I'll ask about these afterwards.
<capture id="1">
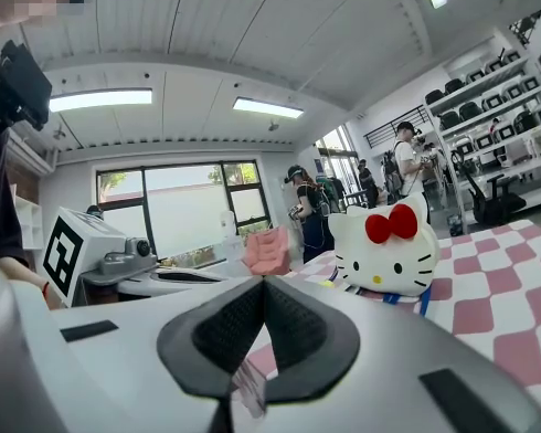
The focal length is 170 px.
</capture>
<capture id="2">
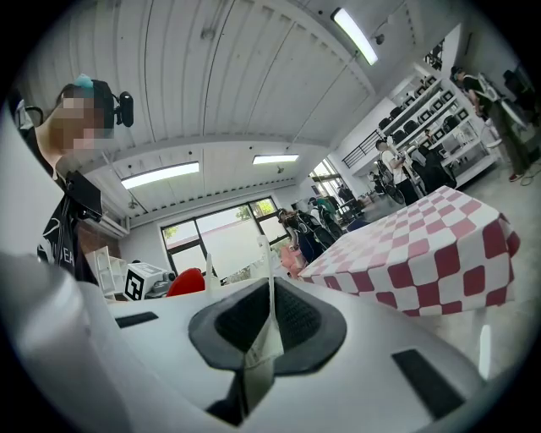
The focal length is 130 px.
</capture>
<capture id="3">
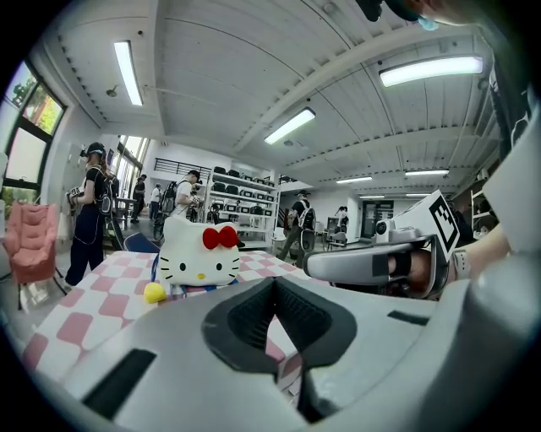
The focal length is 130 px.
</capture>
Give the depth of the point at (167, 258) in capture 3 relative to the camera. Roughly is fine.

0.3 m

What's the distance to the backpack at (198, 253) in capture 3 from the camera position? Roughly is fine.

0.3 m

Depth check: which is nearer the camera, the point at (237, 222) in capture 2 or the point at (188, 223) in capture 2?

the point at (188, 223) in capture 2

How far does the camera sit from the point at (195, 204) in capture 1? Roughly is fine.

3.4 m

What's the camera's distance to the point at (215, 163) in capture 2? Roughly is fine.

2.4 m

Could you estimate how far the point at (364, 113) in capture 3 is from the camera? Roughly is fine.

1.6 m

